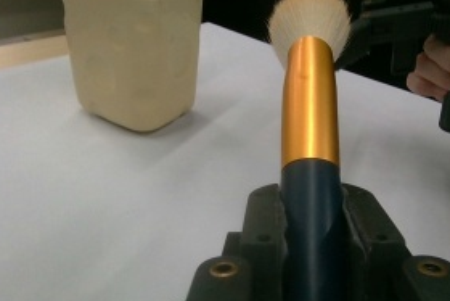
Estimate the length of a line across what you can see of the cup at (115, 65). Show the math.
Physical span ≈ 9.6 cm
Opposite edges: (71, 65), (196, 65)
Span in the image = 196 − 71 = 125 px
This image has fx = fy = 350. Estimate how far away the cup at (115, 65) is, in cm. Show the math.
Depth = focal length × physical span ÷ span in the image = 350 × 9.6 ÷ 125 = 26.9 cm
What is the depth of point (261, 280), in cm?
6.9
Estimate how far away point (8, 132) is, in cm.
25.9
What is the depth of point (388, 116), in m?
0.435
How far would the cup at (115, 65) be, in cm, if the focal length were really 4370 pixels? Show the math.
Depth = focal length × physical span ÷ span in the image = 4370 × 9.6 ÷ 125 = 335.6 cm
